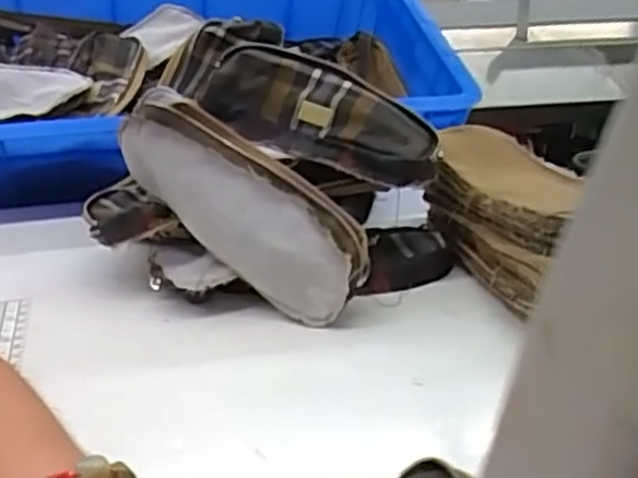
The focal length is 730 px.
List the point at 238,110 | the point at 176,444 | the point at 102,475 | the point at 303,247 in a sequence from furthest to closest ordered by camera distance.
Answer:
the point at 238,110 → the point at 303,247 → the point at 176,444 → the point at 102,475

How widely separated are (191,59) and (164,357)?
26.9cm

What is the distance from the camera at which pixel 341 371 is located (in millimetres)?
427

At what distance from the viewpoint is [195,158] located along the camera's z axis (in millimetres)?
474

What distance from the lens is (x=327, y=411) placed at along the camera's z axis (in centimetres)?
41.9

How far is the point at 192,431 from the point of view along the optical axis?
0.41 m

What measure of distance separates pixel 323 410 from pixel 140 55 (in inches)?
17.43

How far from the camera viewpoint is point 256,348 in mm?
442

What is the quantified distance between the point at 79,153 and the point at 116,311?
7.50 inches

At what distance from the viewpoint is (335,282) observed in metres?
0.46

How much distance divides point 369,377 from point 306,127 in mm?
202

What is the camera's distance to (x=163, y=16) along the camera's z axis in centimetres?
78.3

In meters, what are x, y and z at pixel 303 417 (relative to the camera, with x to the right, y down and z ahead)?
(-0.010, 0.101, 0.418)

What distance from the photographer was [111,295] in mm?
490

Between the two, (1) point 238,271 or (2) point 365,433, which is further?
(1) point 238,271

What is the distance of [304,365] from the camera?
1.415 feet

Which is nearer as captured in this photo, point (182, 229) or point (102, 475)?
point (102, 475)

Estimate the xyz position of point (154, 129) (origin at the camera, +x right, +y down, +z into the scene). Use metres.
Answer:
(-0.110, -0.073, 0.475)

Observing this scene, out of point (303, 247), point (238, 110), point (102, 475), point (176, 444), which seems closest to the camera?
point (102, 475)

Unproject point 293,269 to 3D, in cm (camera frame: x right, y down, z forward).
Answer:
(-1.7, 1.9, 46.1)

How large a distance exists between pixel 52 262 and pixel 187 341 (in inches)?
5.97

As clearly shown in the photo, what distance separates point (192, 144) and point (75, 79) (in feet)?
0.89

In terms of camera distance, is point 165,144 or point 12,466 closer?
point 12,466
